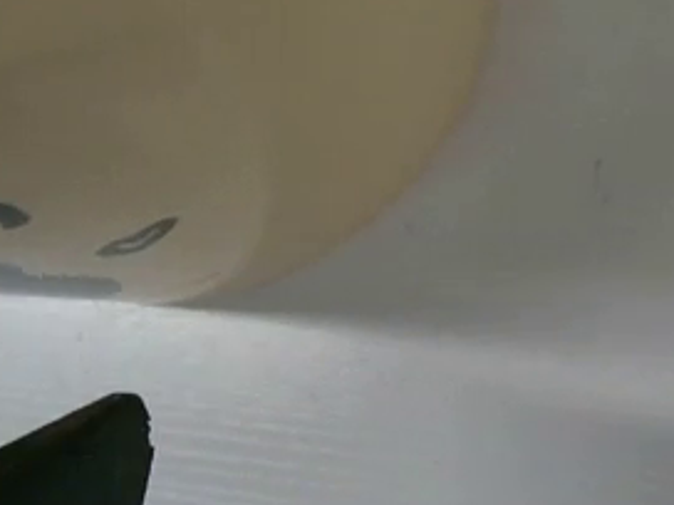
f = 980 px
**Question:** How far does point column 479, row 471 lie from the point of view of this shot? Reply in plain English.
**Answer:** Looking through the camera, point column 479, row 471 is about 0.279 meters away.

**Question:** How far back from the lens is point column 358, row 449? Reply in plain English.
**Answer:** From the lens, point column 358, row 449 is about 0.288 meters away.

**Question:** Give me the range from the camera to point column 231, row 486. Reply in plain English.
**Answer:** Relative to the camera, point column 231, row 486 sits at a depth of 0.296 meters.

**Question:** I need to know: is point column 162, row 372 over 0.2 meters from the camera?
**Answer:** Yes

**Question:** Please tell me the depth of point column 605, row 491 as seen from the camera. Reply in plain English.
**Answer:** The distance from the camera to point column 605, row 491 is 0.270 meters.

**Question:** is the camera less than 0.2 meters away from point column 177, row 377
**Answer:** No

